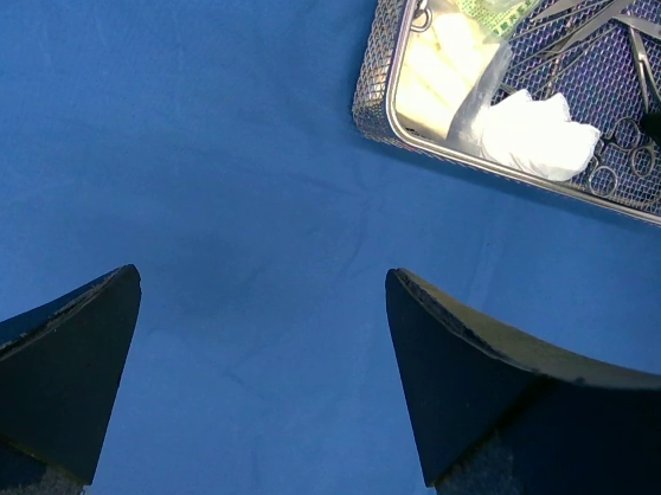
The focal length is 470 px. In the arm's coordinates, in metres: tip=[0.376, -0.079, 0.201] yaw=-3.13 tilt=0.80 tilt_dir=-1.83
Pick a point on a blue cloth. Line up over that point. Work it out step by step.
Blue cloth: pixel (122, 98)
Spot straight below the gripper: (207, 216)
Gap right in the image ≈ -0.053 m
Gap up in the image ≈ 0.079 m
Image right, in the arm's axes = (cos(yaw), sin(yaw)) = (cos(-3.13), sin(-3.13)) = (-1.000, -0.012)
Image up, in the arm's axes = (-sin(yaw), cos(yaw)) = (0.012, -1.000)
Move = gap right × image right + gap up × image up = -0.053 × (-1.000, -0.012) + 0.079 × (0.012, -1.000) = (0.054, -0.078) m
Goal = tip + move = (0.376, -0.079) + (0.054, -0.078) = (0.430, -0.157) m
Distance to move = √(0.054² + (-0.078)²) = 0.095 m
Lined up before the move (within 0.02 m)? 0.095 ≥ 0.02, so no
